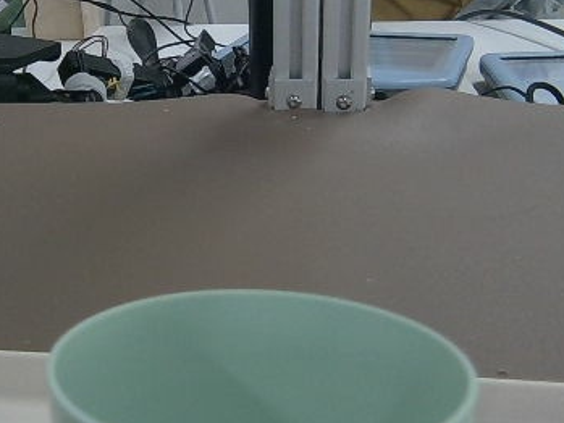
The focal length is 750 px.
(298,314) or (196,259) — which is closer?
(298,314)

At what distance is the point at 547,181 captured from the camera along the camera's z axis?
1.399 feet

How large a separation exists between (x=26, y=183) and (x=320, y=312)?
0.915 feet

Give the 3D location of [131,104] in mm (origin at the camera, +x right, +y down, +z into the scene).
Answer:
(-110, -79, 543)

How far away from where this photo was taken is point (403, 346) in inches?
7.80

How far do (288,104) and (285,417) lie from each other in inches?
13.42

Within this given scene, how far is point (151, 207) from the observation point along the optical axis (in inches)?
15.66

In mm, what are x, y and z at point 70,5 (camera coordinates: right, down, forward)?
(-322, -315, 1106)

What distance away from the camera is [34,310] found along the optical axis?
31.4 cm

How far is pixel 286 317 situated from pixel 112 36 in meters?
1.033

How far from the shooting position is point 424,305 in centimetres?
32.1

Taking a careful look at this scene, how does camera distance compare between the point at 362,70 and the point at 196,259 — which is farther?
the point at 362,70

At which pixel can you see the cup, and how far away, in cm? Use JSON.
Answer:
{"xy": [259, 412], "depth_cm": 19.8}

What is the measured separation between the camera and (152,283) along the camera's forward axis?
0.333 metres

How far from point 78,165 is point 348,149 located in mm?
165

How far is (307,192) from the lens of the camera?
41.3cm

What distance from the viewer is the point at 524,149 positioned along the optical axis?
46.5cm

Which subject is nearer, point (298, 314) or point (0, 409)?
point (298, 314)
